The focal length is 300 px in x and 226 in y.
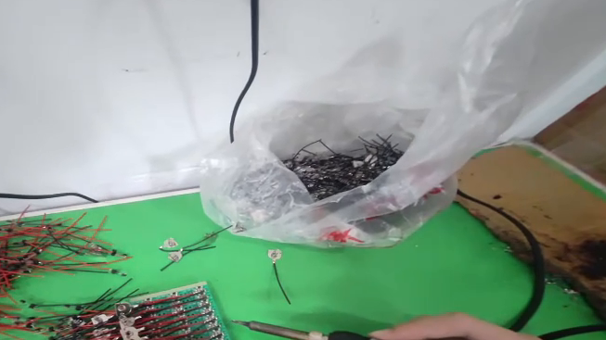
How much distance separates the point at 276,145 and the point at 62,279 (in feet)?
0.966

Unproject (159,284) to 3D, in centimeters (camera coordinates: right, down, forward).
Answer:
(-12.0, 13.1, 21.9)

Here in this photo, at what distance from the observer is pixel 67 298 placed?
187 mm

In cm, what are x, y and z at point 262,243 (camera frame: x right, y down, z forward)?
(-3.5, 9.4, 28.6)

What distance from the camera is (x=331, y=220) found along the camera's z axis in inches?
10.70

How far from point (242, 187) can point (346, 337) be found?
182 millimetres

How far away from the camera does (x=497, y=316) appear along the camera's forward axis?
27.3 cm

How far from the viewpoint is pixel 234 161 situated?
246 mm

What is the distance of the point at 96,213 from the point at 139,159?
9.3 centimetres

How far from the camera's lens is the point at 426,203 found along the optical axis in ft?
0.904

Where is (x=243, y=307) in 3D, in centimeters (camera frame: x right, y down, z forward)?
(-4.3, 15.2, 22.5)

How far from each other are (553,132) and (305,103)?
31.7 centimetres

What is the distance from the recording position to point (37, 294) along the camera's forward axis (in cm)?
18.1

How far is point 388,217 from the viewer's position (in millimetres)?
268

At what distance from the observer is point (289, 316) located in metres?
0.228

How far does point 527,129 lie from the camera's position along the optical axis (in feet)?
1.624

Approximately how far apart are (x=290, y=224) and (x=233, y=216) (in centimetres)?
5.4
